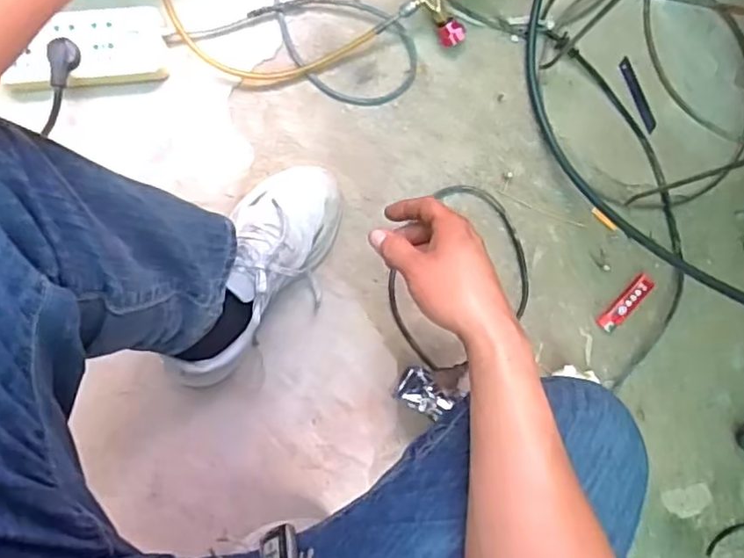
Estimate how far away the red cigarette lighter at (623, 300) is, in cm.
76.5
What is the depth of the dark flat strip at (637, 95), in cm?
78.5
